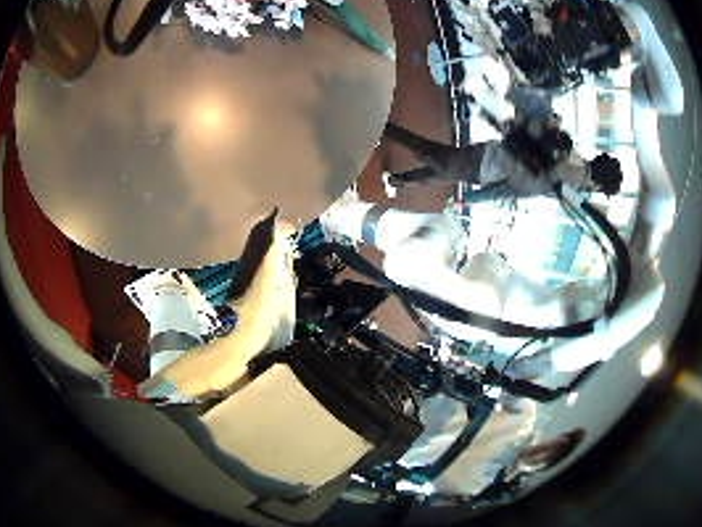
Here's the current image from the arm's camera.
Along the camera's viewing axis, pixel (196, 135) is 0.192 m out.
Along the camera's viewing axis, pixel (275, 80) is 0.212 m out.
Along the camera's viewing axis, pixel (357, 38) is 0.240 m out.
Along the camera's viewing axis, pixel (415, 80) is 1.399 m out.
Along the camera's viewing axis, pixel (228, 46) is 0.136 m out.
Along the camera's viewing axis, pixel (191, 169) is 0.213 m out.
